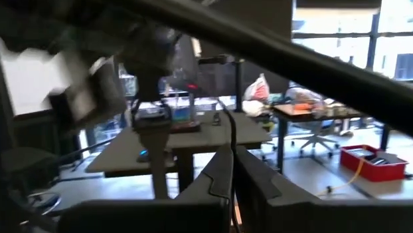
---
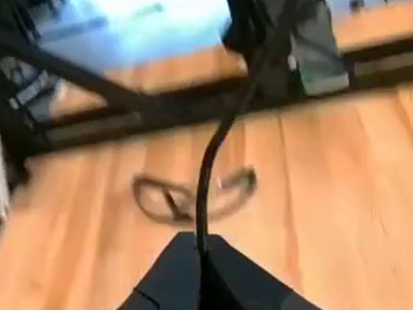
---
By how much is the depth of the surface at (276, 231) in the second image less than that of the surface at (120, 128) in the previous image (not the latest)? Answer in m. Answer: 2.83 m
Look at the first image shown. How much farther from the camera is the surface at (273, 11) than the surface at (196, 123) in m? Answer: approx. 2.08 m
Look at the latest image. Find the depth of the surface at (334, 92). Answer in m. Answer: approx. 0.56 m
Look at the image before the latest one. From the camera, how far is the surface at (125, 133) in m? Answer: approx. 1.28 m
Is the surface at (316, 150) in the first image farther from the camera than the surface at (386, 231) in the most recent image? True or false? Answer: true
